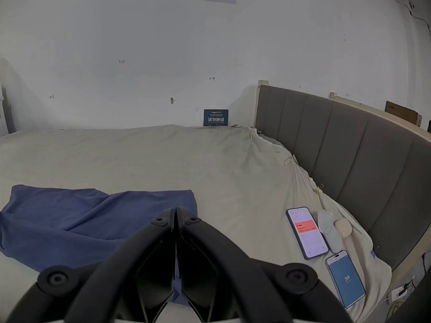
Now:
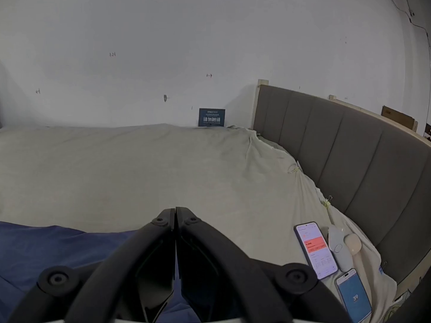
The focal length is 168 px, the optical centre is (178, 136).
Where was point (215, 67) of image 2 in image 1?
[217, 70]
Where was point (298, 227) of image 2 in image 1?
[290, 210]
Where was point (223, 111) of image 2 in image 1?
[226, 111]
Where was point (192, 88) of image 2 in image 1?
[196, 90]
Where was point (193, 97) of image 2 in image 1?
[197, 99]
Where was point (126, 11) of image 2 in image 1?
[132, 20]
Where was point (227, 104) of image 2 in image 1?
[230, 104]
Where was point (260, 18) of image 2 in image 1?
[258, 21]
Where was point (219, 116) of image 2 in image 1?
[223, 116]
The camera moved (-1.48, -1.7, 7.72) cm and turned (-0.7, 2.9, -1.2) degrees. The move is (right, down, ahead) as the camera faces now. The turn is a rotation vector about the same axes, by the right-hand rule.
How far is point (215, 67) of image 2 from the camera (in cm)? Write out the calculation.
In image 1: (217, 70)
Lens distortion: too large to triangulate
Depth ≈ 98.0 cm
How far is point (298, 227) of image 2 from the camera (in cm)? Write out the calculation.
In image 1: (290, 210)
Lens distortion: too large to triangulate
Depth ≈ 31.1 cm
